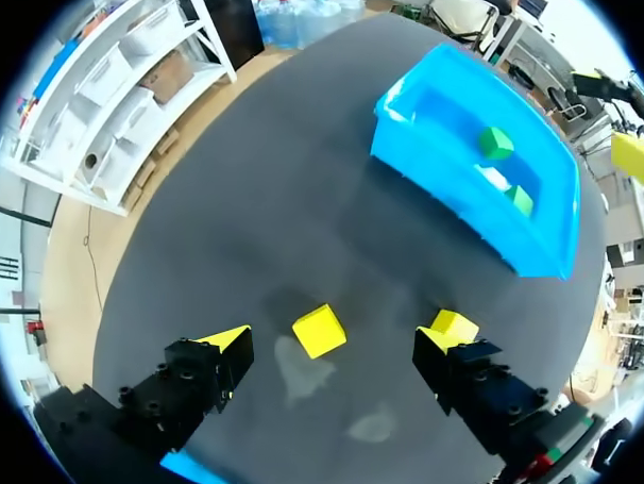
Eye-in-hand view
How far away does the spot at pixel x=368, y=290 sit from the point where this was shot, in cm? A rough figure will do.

I'd estimate 19 cm.

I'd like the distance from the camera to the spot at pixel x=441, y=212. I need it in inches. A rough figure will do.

It's 8 in away.

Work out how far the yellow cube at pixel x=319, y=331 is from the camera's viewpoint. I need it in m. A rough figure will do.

0.15 m, roughly.

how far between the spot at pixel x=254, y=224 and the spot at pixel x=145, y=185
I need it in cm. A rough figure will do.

Somewhere around 133 cm.

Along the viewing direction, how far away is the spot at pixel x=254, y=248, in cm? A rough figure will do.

Its depth is about 20 cm.

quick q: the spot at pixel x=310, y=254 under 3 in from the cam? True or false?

False.

